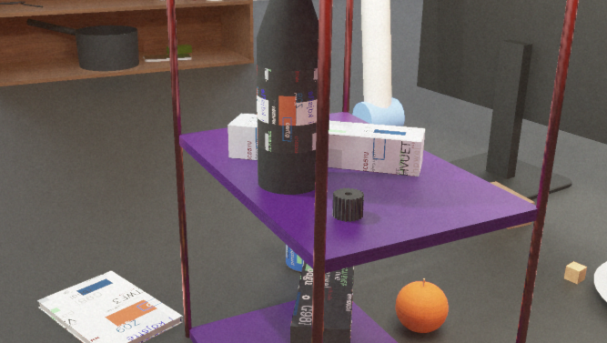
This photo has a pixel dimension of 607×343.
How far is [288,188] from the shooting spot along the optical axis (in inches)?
24.88

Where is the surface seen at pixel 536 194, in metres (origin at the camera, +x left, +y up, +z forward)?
(-0.446, -0.044, 1.328)

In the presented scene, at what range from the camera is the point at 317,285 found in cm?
51.9

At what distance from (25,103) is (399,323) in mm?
1383

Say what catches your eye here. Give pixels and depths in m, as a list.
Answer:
- box (332, 331): 0.722 m
- block (575, 272): 1.029 m
- gear (348, 205): 0.577 m
- monitor (517, 44): 1.310 m

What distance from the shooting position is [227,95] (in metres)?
2.006

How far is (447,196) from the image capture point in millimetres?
637

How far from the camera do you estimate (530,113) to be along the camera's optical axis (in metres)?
1.349

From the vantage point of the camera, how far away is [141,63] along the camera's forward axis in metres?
2.346

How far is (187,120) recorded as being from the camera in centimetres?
177.5

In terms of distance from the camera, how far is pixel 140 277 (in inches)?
40.48

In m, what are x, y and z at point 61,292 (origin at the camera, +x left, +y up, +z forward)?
(0.338, -0.169, 0.965)

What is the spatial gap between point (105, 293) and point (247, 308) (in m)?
0.200
